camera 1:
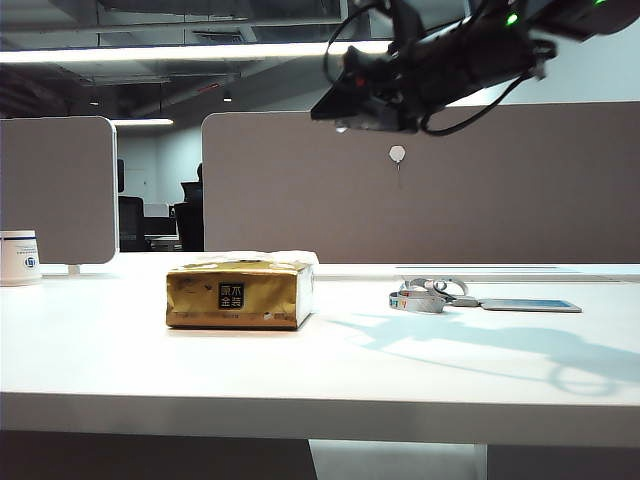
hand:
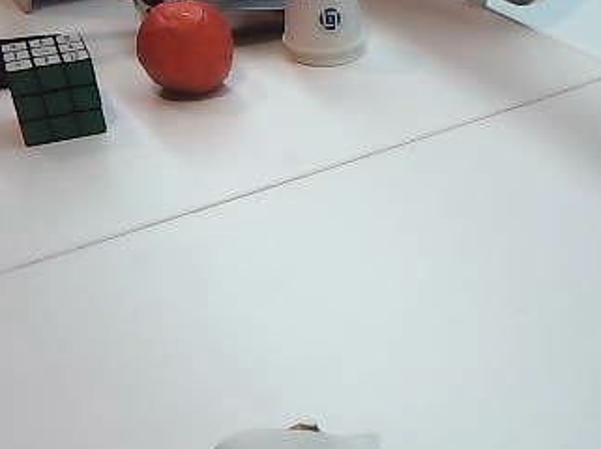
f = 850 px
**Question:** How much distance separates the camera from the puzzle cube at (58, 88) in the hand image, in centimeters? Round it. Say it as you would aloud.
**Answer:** sixty-three centimetres

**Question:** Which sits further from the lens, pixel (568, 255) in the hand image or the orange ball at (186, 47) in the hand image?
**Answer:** the orange ball at (186, 47) in the hand image

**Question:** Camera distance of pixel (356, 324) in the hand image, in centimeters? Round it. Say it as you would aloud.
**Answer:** forty-six centimetres

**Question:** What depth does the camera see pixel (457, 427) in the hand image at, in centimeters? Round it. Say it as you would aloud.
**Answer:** thirty-nine centimetres

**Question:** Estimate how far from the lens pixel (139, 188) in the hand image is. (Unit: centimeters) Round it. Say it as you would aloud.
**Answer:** fifty-nine centimetres

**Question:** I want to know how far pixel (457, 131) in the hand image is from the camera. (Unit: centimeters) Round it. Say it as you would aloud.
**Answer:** sixty-three centimetres

